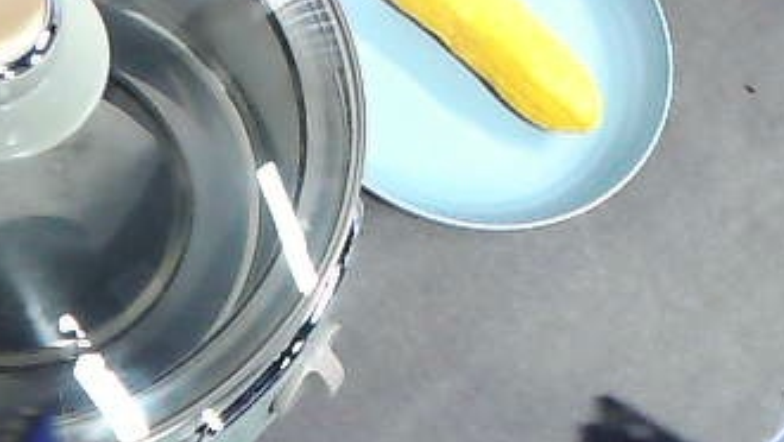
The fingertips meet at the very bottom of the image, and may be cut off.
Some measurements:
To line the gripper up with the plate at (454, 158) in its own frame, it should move 6.4cm to the right and 8.2cm down.
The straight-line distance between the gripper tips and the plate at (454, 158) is 39.2cm.
